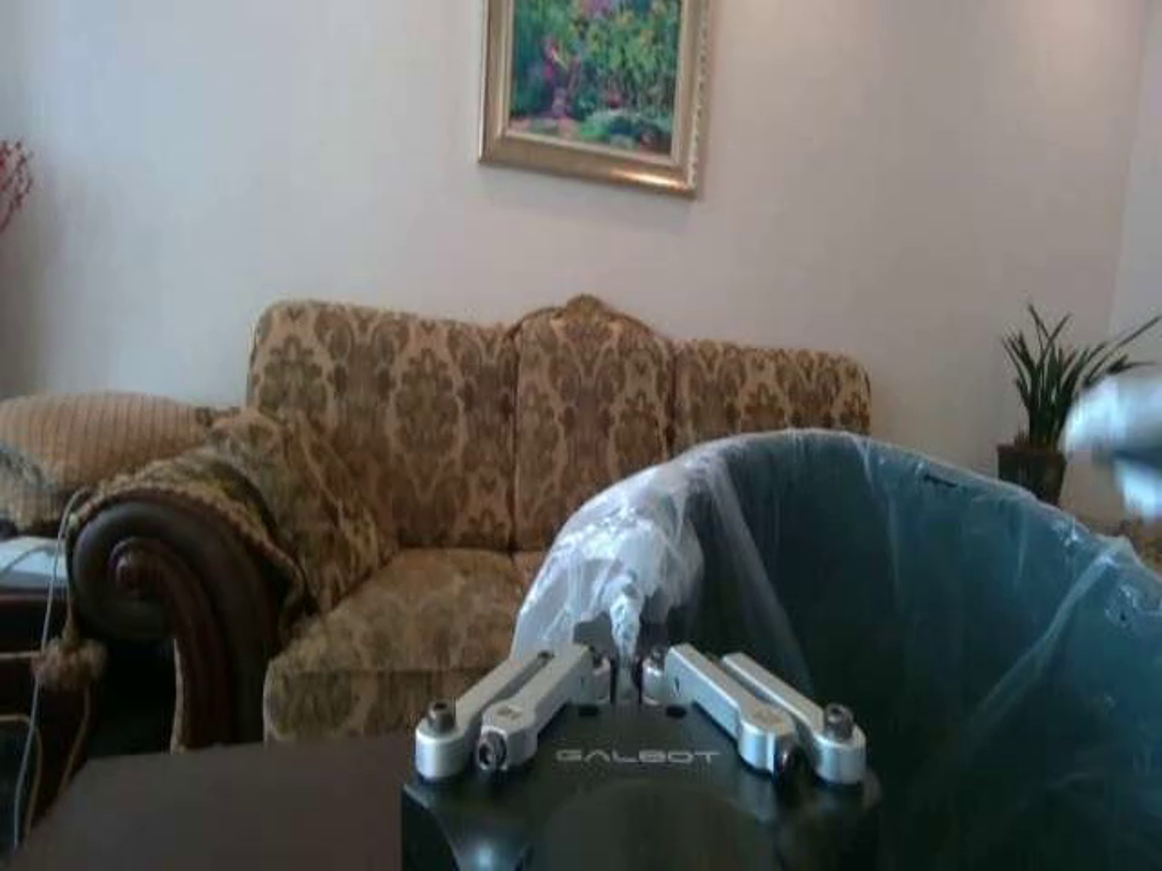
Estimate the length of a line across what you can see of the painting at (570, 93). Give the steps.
Real span ~ 80.2 cm
Opposite edges: (484, 91), (702, 98)
Span in pixels = sqrt((702 - 484)**2 + (98 - 91)**2) = 218 px
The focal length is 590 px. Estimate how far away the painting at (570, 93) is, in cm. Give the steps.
Distance = focal length * real span / span in pixels = 590 * 80.2 / 218 = 217.1 cm
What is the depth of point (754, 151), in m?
2.293
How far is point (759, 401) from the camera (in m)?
2.012
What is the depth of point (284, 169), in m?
1.899
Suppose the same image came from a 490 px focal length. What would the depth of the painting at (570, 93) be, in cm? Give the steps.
Distance = focal length * real span / span in pixels = 490 * 80.2 / 218 = 180.3 cm
